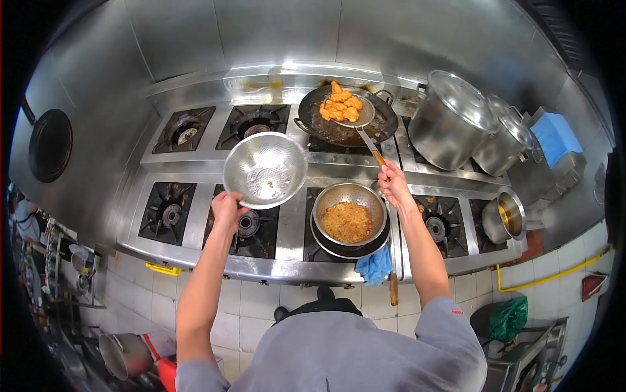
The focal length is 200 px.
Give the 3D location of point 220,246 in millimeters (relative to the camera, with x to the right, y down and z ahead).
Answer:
(-198, 103, 378)

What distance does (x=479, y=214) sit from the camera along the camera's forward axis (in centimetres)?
79.9

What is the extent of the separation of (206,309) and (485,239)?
1163mm

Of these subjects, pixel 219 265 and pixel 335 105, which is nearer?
pixel 219 265

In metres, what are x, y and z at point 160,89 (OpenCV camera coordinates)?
(-0.908, -0.634, 0.781)

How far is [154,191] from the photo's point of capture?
2.453ft

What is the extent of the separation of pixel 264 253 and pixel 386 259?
1.474 ft

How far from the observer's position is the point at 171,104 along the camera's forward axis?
0.858 meters

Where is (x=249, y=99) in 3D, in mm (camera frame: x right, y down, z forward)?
(-331, -493, 887)

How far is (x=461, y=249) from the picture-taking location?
69.2 cm

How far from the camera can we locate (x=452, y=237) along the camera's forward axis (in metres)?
0.762

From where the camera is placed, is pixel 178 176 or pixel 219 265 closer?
pixel 219 265

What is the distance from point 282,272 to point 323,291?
789 millimetres

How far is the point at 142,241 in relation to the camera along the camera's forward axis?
2.033 ft

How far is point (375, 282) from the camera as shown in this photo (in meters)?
0.658

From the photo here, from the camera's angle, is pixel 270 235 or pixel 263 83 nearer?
pixel 270 235

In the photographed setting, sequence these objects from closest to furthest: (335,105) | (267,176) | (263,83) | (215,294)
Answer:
(215,294) < (267,176) < (335,105) < (263,83)

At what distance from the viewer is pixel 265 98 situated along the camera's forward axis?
90.4 centimetres

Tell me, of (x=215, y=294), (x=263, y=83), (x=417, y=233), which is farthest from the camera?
(x=263, y=83)

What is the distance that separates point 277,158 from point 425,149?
0.633 meters

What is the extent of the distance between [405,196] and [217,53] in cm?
106.3

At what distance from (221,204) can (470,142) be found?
99.5 cm

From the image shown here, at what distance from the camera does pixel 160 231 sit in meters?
0.671
